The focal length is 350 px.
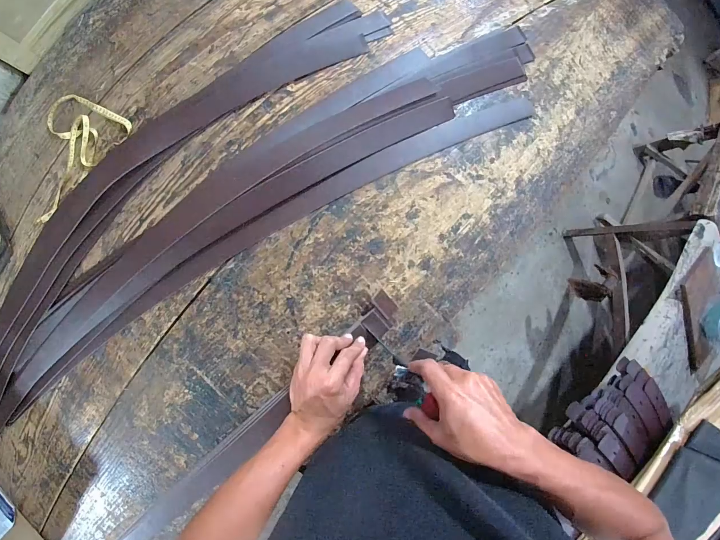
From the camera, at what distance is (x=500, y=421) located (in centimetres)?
26.8

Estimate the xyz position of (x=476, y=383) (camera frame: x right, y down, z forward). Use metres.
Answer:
(0.106, 0.102, 0.295)

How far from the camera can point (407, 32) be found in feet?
1.49

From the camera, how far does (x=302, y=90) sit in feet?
1.46

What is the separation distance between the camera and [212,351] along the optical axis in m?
0.45

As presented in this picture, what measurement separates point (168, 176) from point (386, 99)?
0.32 metres

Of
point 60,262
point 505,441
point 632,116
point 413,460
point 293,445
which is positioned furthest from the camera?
point 632,116

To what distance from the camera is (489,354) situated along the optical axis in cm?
129.7

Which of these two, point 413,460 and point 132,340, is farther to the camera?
point 132,340

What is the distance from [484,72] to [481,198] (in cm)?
20.4

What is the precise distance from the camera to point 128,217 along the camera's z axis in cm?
42.6

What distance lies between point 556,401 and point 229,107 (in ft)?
5.21

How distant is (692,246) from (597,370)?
0.94 meters

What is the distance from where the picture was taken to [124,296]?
0.43 metres

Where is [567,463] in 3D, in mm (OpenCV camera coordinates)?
(189, 173, 242)

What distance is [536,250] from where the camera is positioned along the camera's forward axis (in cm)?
130.6

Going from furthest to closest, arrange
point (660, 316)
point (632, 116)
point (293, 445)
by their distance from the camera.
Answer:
point (632, 116) → point (660, 316) → point (293, 445)

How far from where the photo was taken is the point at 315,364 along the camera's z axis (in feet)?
1.24

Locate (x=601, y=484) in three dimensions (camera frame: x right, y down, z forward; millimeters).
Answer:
(224, 193, 221)

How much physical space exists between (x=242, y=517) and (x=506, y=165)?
1.889 feet

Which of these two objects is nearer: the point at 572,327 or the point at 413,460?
the point at 413,460

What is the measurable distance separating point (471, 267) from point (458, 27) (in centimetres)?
40.2

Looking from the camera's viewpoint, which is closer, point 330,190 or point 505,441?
point 505,441
